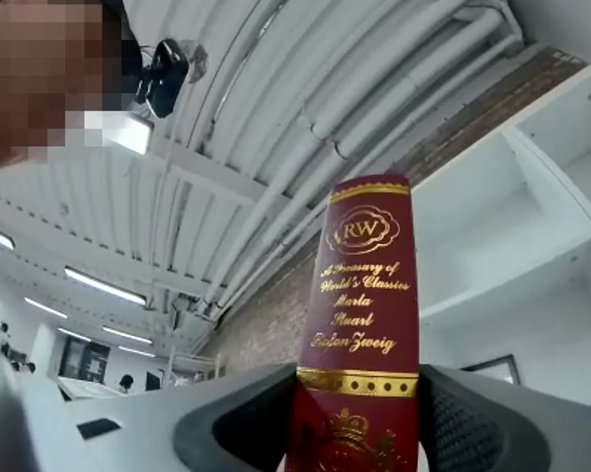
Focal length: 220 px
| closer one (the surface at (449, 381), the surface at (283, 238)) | The surface at (449, 381) |
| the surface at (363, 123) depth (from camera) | 100.1 centimetres |
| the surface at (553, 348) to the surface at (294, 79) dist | 165.8 centimetres |
